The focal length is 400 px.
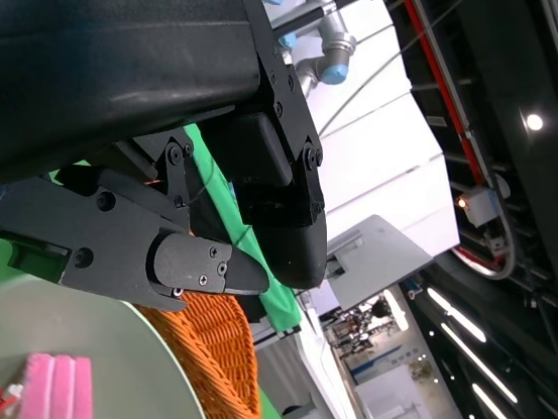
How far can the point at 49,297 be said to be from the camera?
205 mm

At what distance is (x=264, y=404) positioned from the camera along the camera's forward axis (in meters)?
0.705

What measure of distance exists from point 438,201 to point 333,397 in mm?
1340

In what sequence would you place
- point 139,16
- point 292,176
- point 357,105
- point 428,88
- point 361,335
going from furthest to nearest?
point 361,335 > point 428,88 > point 357,105 > point 292,176 > point 139,16

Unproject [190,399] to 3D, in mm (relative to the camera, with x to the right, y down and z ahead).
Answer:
(-59, 126, 262)

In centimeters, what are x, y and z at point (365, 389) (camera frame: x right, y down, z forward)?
(121.1, 251.2, 556.9)

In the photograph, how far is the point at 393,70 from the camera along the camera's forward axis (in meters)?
1.804

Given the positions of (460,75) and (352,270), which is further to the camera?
(460,75)

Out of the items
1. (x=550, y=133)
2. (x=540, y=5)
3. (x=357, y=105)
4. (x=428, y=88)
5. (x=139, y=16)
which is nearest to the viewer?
(x=139, y=16)

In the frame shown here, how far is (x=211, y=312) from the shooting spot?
501 mm

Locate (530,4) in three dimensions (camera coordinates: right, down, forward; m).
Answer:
(1.786, -1.457, 2.774)

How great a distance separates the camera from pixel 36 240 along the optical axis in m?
0.080

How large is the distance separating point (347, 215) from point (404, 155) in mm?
413

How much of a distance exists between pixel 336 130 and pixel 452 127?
11.567 feet

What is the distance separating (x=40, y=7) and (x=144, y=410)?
27.9 centimetres

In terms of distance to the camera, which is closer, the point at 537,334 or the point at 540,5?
the point at 540,5

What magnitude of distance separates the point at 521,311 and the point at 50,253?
6.198m

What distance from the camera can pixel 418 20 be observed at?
3.133 m

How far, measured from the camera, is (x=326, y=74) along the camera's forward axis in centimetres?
155.2

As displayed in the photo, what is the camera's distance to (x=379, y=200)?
2072mm

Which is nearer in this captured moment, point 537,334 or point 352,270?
point 352,270

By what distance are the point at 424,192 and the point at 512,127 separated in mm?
2416

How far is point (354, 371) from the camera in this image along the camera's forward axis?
561.8 cm
